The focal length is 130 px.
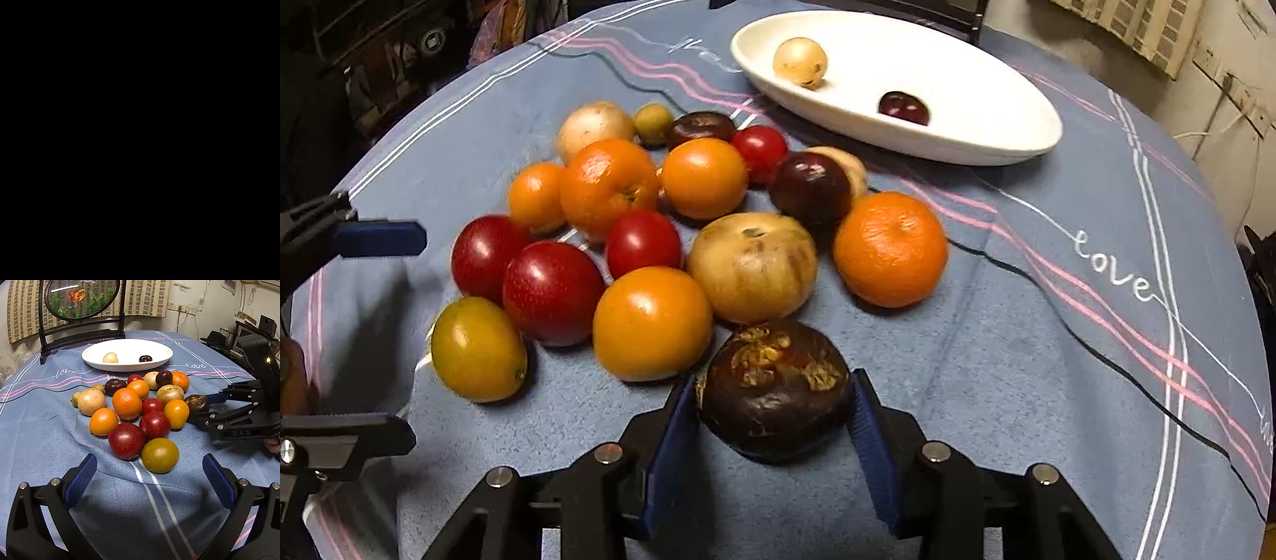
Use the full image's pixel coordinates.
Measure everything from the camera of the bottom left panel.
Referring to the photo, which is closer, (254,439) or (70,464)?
(254,439)

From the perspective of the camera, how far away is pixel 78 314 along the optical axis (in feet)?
1.151

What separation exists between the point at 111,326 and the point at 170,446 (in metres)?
1.190

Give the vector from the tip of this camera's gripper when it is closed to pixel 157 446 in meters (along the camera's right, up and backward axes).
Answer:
(0.009, 0.006, 0.003)

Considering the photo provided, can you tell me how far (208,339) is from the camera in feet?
3.475

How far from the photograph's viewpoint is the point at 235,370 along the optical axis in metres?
0.362

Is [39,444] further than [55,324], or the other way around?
[55,324]

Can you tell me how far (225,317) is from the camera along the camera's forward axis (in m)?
0.969

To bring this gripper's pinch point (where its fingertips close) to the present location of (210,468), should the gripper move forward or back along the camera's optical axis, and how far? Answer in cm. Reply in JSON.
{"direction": "back", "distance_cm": 4.0}

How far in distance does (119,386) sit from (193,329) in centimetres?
139.6

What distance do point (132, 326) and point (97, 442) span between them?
1191 mm

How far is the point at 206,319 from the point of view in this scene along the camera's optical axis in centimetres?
101.1

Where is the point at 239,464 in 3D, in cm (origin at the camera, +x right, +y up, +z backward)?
(13.1, -6.1, -13.3)

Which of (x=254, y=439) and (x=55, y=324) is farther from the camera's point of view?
(x=55, y=324)

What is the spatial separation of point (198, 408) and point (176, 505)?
0.139 meters

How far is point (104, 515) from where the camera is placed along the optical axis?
0.100 meters

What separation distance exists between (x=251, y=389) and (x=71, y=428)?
26.8cm

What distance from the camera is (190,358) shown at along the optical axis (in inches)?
15.18

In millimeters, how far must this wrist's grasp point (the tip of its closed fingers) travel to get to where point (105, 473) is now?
54

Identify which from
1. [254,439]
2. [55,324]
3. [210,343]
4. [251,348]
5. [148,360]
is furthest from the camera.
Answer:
[210,343]

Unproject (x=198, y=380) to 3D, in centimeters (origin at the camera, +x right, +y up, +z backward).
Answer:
(13.5, 9.2, -27.6)

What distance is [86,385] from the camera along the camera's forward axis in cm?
25.2

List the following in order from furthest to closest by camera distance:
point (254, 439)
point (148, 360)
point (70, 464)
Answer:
point (148, 360) → point (70, 464) → point (254, 439)

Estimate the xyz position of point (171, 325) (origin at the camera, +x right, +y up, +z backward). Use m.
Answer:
(0.296, 0.927, -1.035)

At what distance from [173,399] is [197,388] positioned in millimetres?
117

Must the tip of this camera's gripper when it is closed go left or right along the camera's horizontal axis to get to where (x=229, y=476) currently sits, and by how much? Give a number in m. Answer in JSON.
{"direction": "right", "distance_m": 0.050}

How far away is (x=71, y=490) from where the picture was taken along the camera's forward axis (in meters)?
0.066
